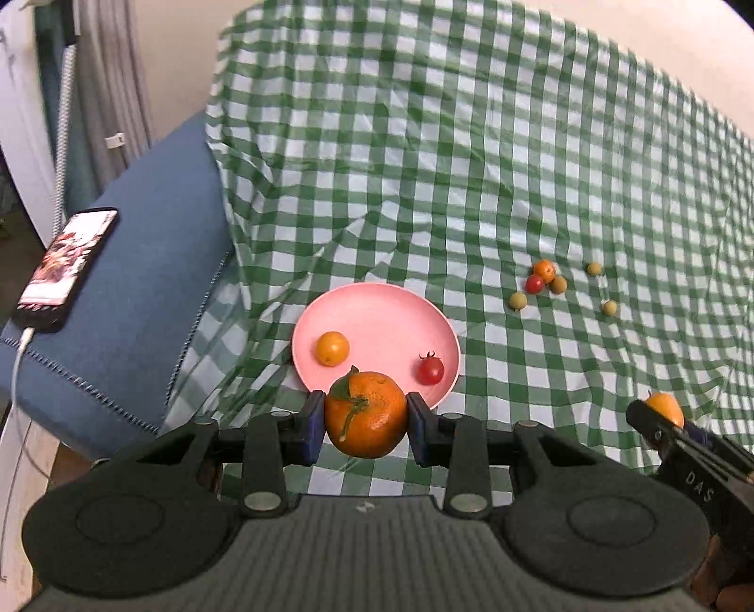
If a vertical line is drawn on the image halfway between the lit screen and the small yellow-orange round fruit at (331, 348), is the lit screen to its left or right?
Left.
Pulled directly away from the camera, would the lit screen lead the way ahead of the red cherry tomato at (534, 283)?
No.
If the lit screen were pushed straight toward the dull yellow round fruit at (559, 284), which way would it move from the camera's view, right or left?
Right.
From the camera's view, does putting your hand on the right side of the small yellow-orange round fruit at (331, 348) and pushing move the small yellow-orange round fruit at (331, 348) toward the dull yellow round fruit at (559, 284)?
No.
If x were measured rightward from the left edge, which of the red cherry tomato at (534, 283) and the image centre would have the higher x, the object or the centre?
The object.
